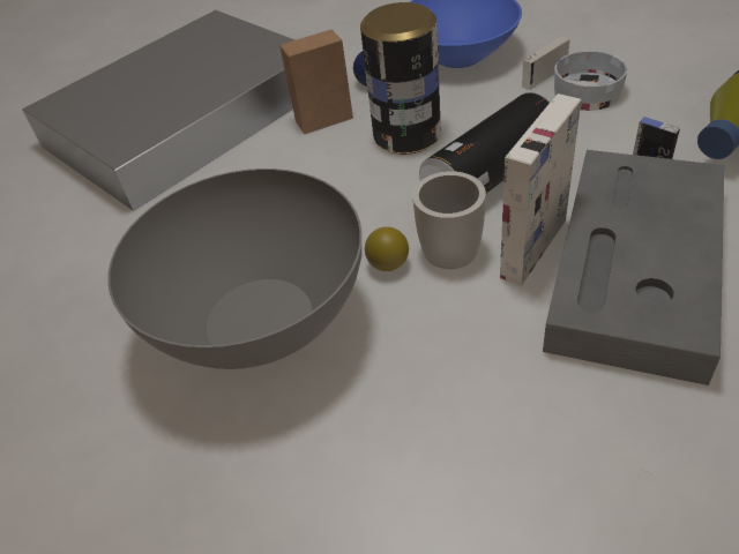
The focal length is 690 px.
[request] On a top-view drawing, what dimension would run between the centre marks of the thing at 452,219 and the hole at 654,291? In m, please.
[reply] 0.158
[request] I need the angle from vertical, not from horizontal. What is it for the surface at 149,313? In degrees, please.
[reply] 32
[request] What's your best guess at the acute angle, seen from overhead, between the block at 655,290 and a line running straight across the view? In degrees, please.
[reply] 70
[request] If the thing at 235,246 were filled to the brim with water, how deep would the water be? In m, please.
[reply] 0.075
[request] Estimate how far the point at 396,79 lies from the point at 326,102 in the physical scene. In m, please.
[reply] 0.110
